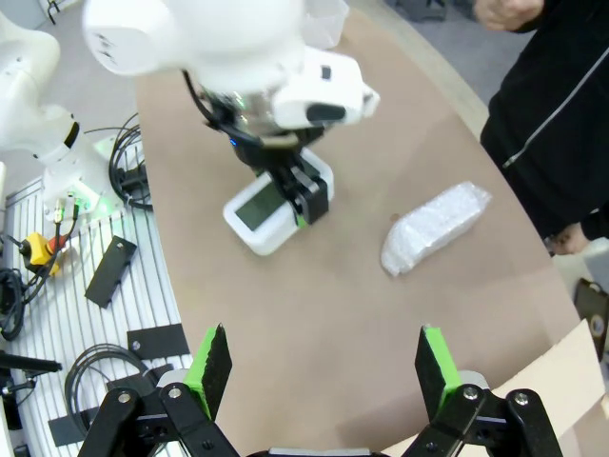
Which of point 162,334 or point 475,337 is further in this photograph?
point 162,334

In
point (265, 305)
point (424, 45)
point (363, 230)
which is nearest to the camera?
point (265, 305)

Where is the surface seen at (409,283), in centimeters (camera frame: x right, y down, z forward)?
(15.3, 6.8, 48.7)

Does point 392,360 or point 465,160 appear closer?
point 392,360

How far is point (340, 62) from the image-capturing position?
271mm

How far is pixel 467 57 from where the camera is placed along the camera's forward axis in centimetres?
196.8

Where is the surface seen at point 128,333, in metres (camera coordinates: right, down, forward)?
(-0.338, 0.187, 0.589)

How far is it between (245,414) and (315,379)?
108mm

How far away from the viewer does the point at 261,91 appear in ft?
0.737

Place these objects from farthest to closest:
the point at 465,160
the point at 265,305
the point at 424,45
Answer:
the point at 424,45
the point at 465,160
the point at 265,305

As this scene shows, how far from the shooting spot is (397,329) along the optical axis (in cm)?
46.1

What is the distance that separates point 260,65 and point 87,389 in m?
0.679

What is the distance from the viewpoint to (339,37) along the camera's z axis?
0.660 m

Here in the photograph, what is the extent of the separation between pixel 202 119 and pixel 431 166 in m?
0.431

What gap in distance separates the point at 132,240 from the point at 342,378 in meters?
0.519

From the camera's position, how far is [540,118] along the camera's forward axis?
1.682 ft

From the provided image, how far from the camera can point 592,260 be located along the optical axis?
141.0cm

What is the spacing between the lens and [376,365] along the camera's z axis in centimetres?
44.3

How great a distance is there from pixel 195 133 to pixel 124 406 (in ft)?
1.926

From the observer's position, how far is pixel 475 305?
0.471 metres

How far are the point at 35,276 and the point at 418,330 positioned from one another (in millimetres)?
771

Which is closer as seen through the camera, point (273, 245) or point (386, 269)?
point (273, 245)

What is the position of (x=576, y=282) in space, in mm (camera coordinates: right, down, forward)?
(1383, 233, 1365)
